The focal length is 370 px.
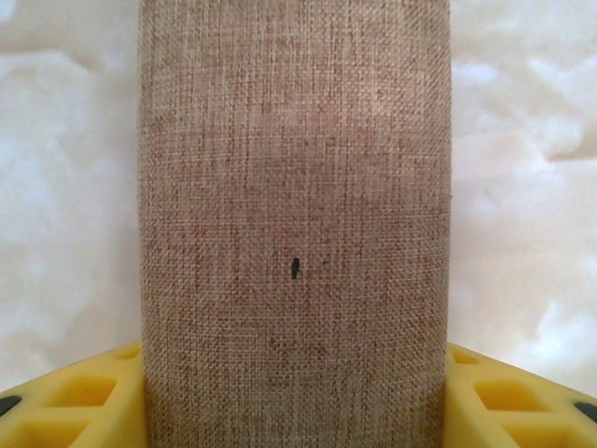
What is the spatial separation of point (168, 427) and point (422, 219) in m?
0.06

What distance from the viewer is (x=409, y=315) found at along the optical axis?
6.5 centimetres

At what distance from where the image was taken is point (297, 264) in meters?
0.06

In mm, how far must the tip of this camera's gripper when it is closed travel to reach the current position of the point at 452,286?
47

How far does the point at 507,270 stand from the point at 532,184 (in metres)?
0.02

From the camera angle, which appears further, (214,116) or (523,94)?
(523,94)

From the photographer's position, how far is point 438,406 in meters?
0.07

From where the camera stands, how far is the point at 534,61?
98mm

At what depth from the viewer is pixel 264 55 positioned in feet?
0.20

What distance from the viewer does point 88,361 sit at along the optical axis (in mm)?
76

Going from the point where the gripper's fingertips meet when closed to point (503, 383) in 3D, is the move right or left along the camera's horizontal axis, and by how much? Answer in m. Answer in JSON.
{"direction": "right", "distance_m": 0.040}

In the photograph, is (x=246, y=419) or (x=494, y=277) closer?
(x=246, y=419)

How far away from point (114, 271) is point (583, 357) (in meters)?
0.13

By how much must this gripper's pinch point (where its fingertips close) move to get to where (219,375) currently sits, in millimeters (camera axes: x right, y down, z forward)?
(-14, -8, -30)

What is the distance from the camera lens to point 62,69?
0.10m

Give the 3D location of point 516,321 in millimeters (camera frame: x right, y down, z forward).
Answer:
(61, 26, 100)

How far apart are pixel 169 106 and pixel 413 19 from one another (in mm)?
45

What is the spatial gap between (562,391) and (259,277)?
59 millimetres

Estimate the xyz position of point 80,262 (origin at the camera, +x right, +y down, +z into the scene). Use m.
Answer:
(-0.057, 0.010, 0.099)

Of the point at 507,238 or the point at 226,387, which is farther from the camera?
the point at 507,238

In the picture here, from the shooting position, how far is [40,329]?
0.324 ft

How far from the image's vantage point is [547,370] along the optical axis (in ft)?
0.33

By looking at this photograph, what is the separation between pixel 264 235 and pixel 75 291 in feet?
0.22

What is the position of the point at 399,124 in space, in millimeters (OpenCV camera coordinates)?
(19, -18, 63)
